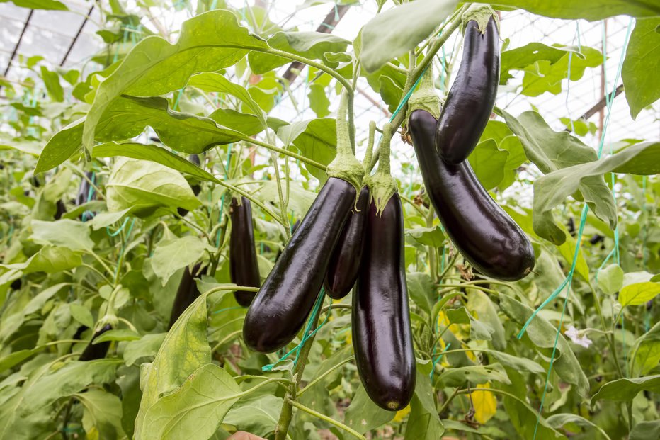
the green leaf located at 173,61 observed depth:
0.56 metres
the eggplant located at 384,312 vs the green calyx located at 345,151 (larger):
the eggplant
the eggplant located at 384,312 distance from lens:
0.53 metres
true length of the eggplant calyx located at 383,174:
0.09 metres
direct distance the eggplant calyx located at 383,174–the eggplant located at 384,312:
0.14 metres
